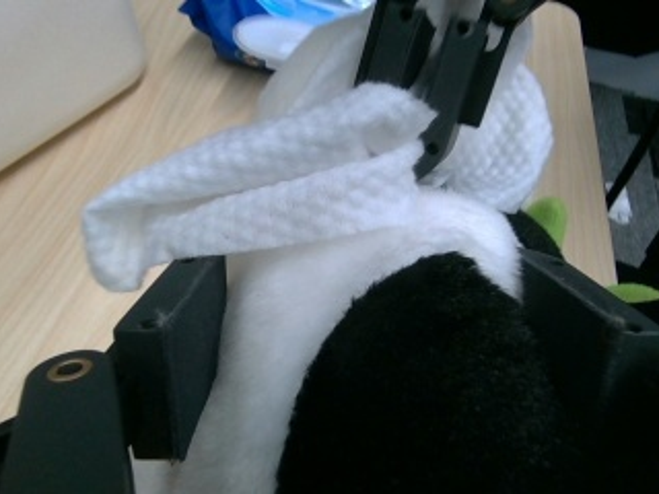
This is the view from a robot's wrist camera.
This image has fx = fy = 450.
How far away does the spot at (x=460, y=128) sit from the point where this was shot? 11.5 cm
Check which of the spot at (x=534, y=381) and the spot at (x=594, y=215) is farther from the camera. the spot at (x=594, y=215)
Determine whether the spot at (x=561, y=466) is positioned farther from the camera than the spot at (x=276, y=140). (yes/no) no
